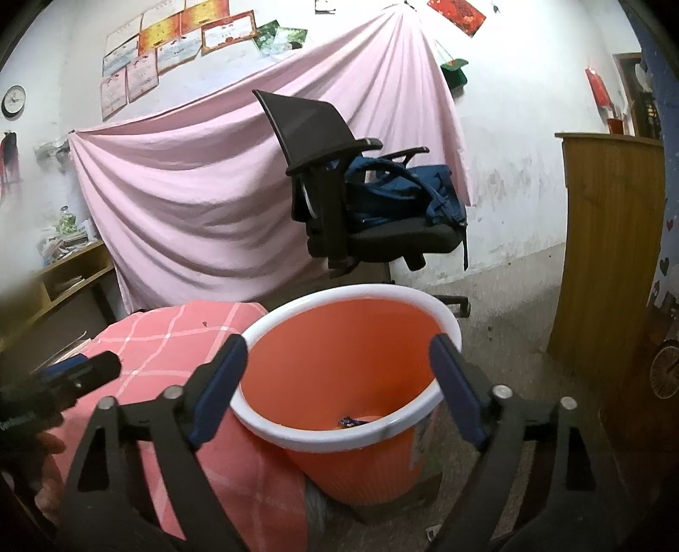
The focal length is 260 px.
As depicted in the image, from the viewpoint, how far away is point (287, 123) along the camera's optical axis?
2.146 ft

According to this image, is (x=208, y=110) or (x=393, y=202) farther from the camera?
(x=208, y=110)

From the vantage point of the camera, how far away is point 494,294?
1.092 meters

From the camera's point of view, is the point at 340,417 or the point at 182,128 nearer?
the point at 340,417

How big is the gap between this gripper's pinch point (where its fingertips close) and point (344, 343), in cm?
28.9

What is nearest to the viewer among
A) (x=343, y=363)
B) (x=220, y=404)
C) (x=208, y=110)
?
(x=220, y=404)

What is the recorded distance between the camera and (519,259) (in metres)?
1.332

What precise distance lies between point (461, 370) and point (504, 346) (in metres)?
0.946

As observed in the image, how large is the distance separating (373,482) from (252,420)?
0.192m

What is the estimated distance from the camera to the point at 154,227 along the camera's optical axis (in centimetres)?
96.2

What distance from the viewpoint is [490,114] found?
3.356 ft

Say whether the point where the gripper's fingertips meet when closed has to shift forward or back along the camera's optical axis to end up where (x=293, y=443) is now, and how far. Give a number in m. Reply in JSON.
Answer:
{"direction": "forward", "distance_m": 0.043}

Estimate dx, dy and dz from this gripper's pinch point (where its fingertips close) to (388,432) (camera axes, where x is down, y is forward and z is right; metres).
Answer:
(0.086, 0.039, 0.040)

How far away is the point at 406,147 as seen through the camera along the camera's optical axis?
1.018 m

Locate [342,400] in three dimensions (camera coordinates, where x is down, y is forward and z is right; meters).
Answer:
(0.247, 0.455, 0.016)

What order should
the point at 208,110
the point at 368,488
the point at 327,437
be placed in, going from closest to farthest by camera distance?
the point at 327,437
the point at 368,488
the point at 208,110

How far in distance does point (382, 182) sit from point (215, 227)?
750 millimetres

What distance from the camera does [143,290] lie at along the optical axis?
3.301 feet

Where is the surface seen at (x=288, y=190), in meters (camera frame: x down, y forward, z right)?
(-0.330, 1.022, -0.186)

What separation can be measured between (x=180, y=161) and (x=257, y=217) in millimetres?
450

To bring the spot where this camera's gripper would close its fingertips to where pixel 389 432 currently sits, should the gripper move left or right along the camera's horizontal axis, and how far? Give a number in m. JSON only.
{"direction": "right", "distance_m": 0.042}

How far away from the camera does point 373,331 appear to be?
39.3cm

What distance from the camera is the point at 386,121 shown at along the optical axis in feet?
3.182

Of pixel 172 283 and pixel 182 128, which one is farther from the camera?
pixel 172 283

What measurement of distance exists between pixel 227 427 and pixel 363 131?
1.092 m

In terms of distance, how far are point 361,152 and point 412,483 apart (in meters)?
0.618

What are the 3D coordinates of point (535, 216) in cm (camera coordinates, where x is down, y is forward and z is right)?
(-33.9, 124.9, 126.3)
